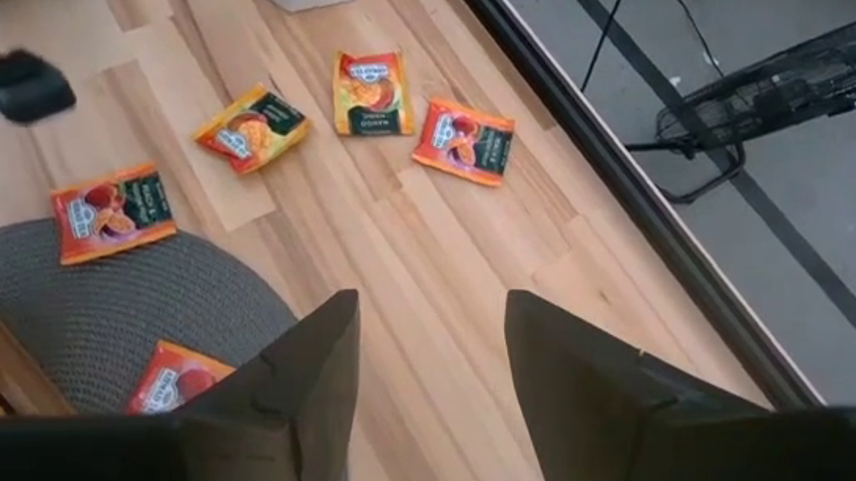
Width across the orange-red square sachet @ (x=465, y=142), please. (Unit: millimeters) 74
